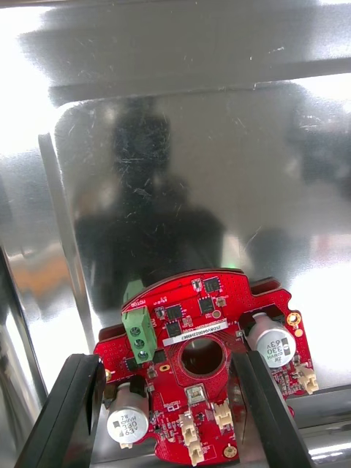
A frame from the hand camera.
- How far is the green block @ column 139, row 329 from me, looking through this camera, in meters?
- Its depth is about 0.109 m.
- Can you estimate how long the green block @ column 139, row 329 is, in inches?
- 0.8 in end to end.
